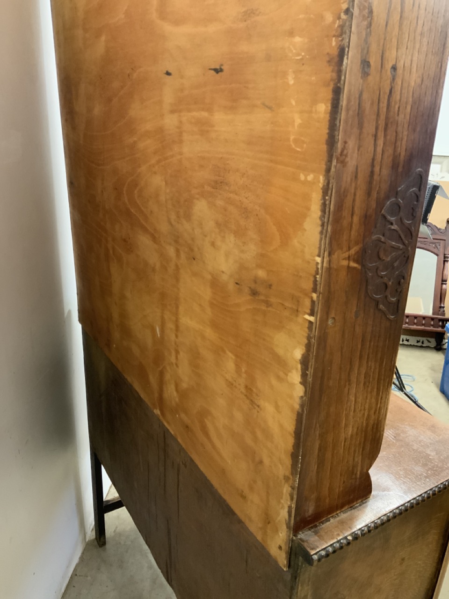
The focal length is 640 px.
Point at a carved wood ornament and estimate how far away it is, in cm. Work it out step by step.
Position in the image: (393, 245)
Opposite edges: (379, 308), (418, 169)
Size in pixels = √((418 - 379)² + (308 - 169)²) = 144 px
Real size ≈ 22.0 cm
Depth = focal length × real size / size in pixels = 640 × 22.0 / 144 = 97.8 cm
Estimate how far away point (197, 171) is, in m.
1.058
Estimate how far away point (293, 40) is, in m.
0.915
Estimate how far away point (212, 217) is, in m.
1.050
